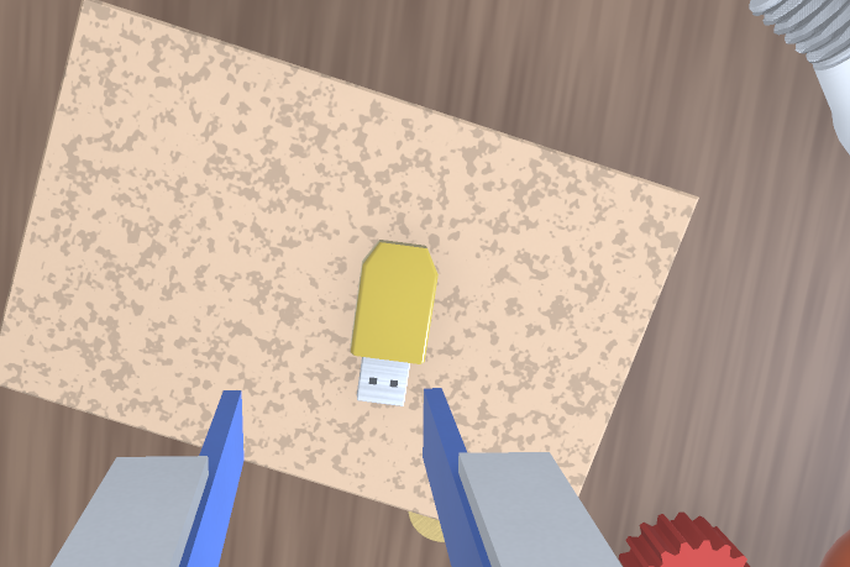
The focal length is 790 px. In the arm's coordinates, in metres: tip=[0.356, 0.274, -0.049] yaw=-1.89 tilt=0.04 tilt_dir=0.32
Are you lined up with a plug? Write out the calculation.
Plug: at (392, 318)
Where the gripper would land: (336, 353)
Error right in the picture ~ 0.013 m
Error up in the picture ~ 0.011 m
Picture right, in the arm's axes = (cos(yaw), sin(yaw)) = (cos(-1.89), sin(-1.89)) = (-0.314, -0.949)
Picture up, in the arm's axes = (-sin(yaw), cos(yaw)) = (0.949, -0.314)
Move = error right * picture right + error up * picture up = 0.013 * (-0.314, -0.949) + 0.011 * (0.949, -0.314) = (0.006, -0.016) m
New position = tip + move = (0.356, 0.274) + (0.006, -0.016) = (0.362, 0.258) m
Length of the move = sqrt(0.006**2 + (-0.016)**2) = 0.017 m
Lined up (within 0.02 m)? 0.017 < 0.02, so yes
